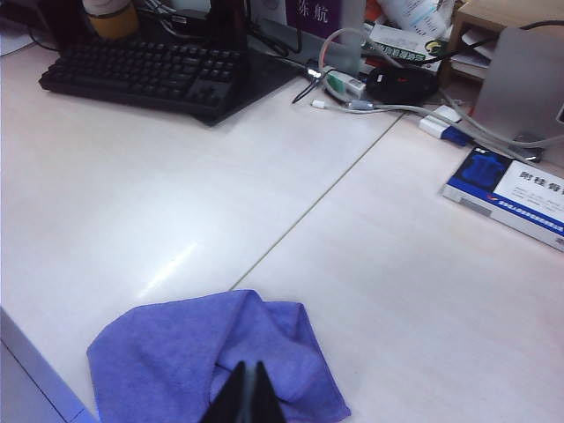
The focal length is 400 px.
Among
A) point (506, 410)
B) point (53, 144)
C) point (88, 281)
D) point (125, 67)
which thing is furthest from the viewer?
point (125, 67)

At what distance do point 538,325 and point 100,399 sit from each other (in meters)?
0.442

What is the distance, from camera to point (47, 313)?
454mm

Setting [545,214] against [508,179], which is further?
[508,179]

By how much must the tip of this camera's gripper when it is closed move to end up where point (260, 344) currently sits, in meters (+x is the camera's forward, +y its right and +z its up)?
(0.290, -0.017, -0.092)

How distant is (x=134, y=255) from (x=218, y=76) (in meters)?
0.328

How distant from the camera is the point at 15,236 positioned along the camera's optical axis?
528 mm

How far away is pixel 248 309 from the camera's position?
0.411 metres

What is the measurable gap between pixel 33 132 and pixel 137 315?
43.6cm

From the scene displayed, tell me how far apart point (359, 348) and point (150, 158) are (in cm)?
41.2

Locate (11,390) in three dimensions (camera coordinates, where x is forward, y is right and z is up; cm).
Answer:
(105.7, -73.2, -47.9)

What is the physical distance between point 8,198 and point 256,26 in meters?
0.486

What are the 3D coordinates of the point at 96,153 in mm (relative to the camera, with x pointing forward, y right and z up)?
(625, -296, 88)

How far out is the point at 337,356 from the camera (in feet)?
1.334

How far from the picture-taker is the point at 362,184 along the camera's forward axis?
1.827 feet

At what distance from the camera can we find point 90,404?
0.388m

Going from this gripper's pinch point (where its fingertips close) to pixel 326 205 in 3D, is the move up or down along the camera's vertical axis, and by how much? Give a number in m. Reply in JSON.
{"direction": "up", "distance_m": 0.043}

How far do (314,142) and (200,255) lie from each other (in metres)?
0.252

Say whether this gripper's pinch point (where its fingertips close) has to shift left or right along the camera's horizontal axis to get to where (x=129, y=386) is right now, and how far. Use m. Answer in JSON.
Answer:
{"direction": "left", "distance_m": 0.140}

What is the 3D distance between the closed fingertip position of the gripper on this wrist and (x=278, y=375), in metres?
0.285

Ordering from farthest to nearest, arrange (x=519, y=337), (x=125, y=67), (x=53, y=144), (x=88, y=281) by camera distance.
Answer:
(x=125, y=67) > (x=53, y=144) > (x=88, y=281) > (x=519, y=337)

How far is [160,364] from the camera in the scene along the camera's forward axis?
38.4 centimetres

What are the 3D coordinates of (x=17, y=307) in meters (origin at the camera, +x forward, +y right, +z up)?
(0.460, -0.309, -0.112)

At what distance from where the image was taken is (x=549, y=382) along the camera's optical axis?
14.99 inches

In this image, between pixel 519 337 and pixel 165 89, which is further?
pixel 165 89

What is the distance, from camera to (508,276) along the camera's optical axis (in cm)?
45.5
